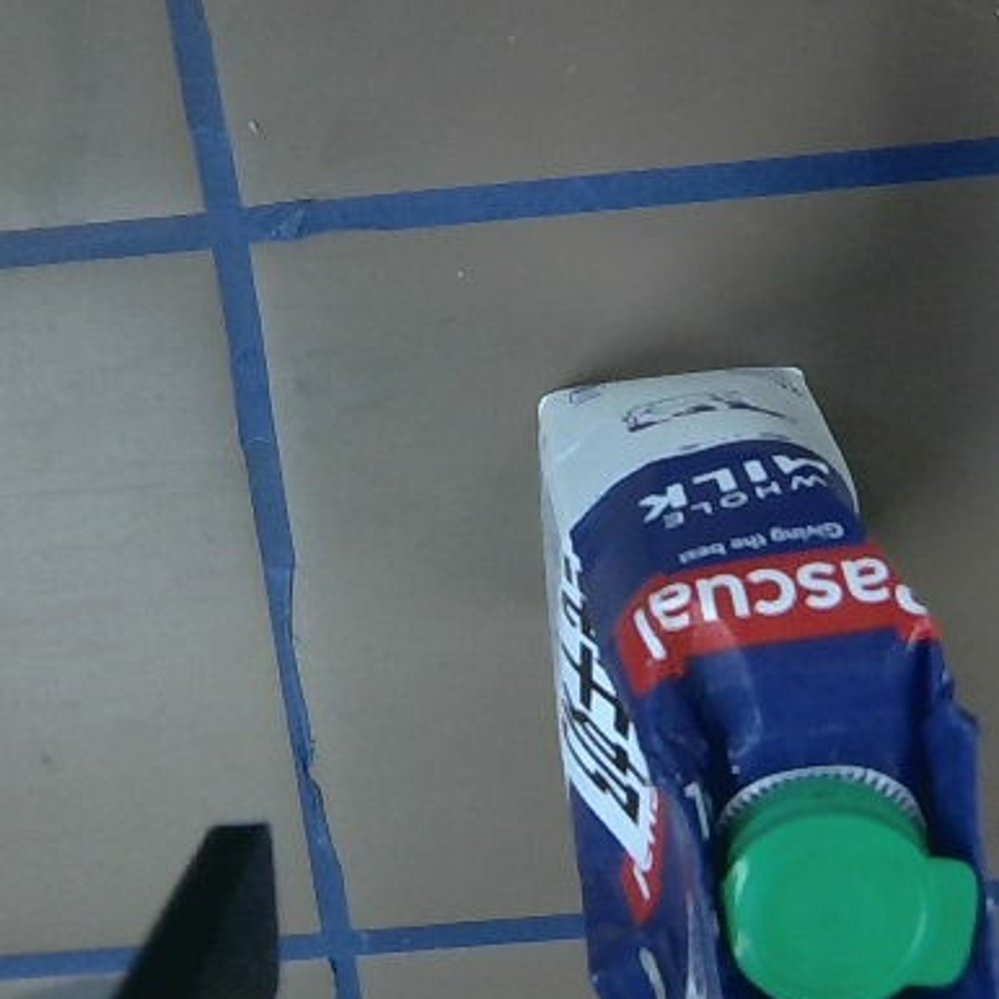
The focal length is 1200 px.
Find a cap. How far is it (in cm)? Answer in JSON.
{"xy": [842, 899], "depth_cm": 16.6}
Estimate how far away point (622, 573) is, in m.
0.206
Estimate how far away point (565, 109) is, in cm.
32.1
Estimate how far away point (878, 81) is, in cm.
31.9
